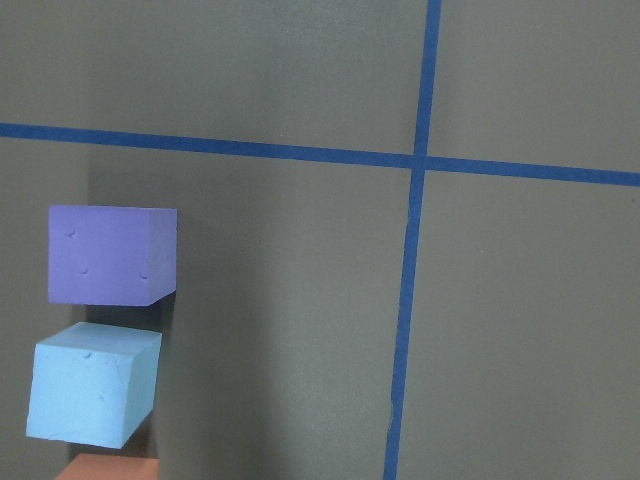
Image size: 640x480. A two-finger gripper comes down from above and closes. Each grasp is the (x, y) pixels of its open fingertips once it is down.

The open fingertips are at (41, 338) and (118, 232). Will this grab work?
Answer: No

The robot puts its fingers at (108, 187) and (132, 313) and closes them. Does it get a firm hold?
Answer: Yes

